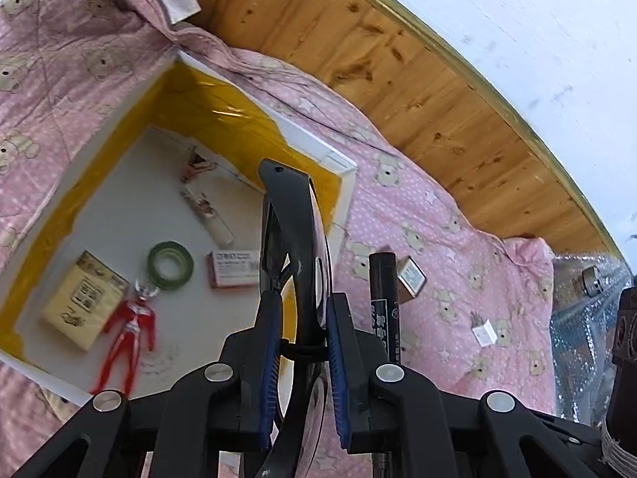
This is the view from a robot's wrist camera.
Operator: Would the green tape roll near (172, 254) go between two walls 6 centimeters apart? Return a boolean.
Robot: True
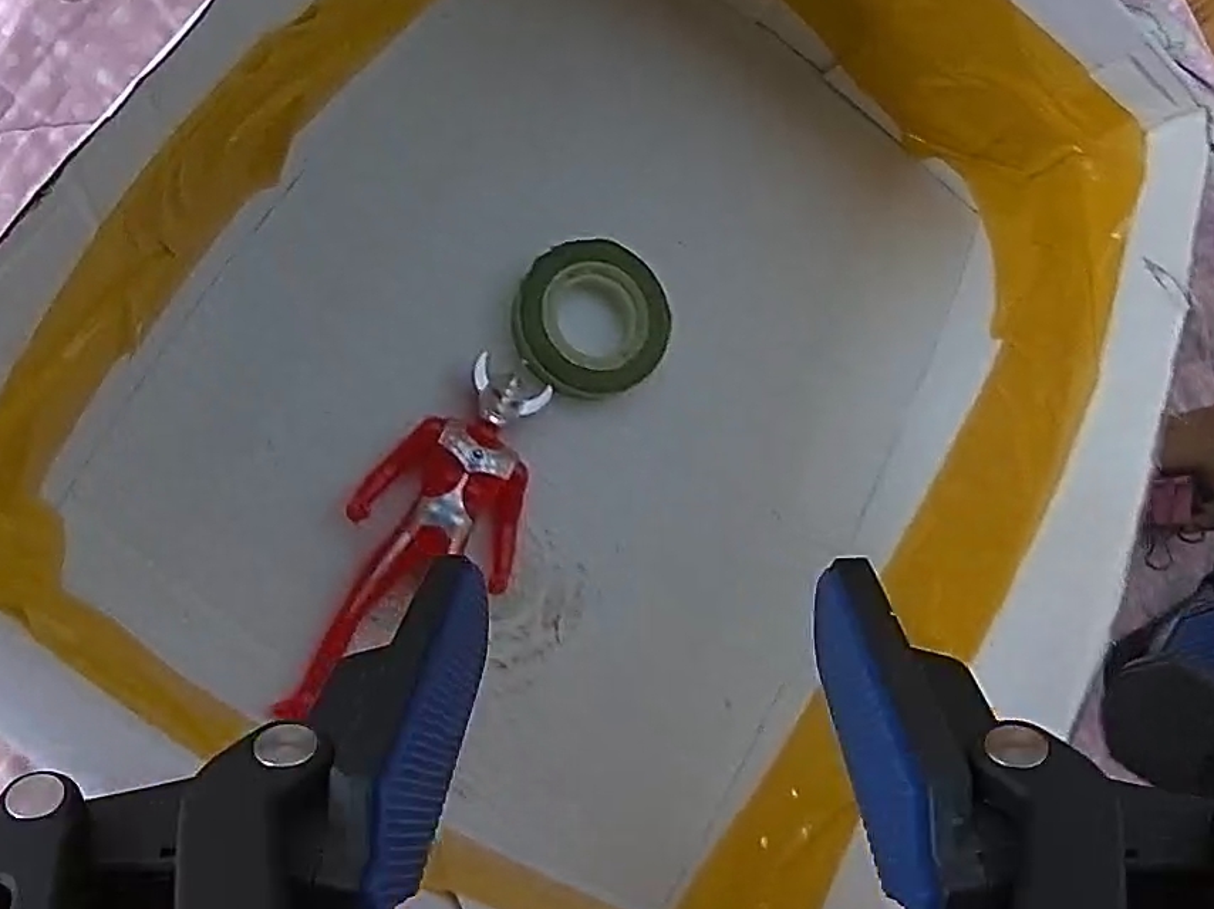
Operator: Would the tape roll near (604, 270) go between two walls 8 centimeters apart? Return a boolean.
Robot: True
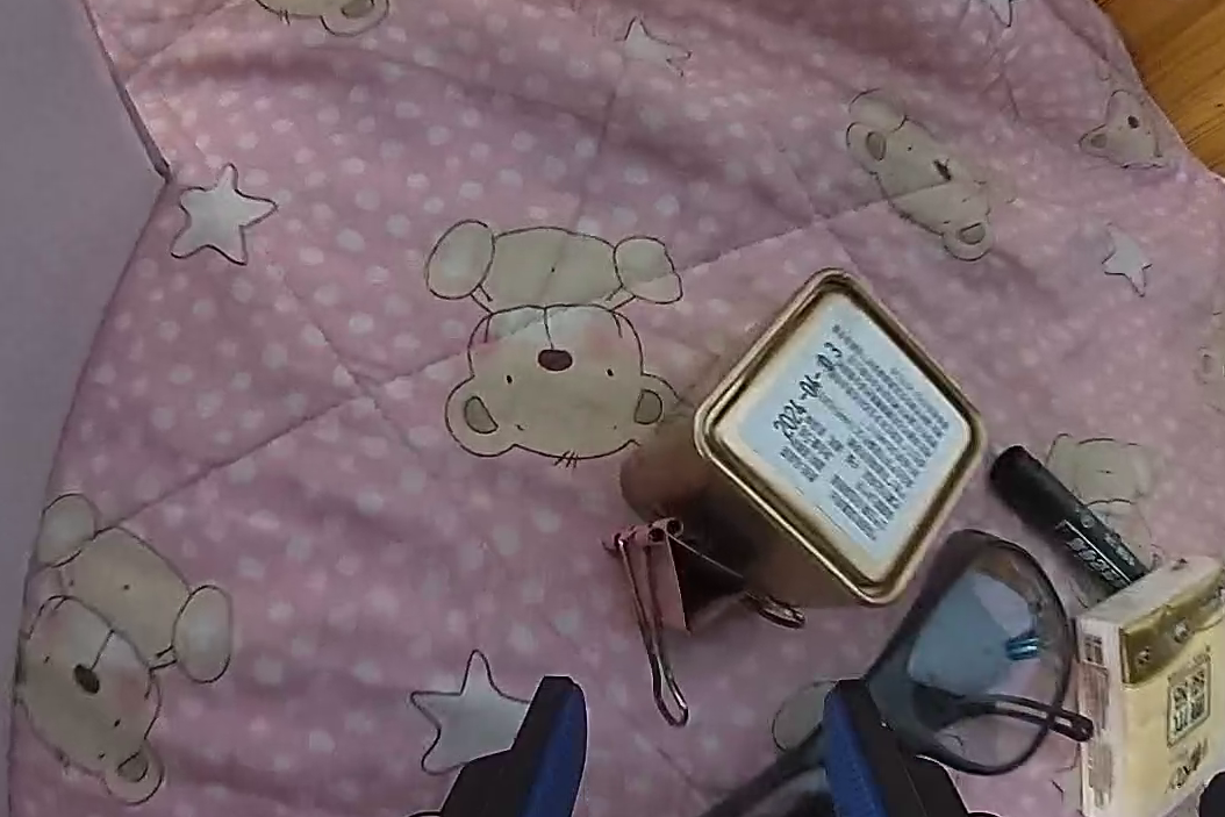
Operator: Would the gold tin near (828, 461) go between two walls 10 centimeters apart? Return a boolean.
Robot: True
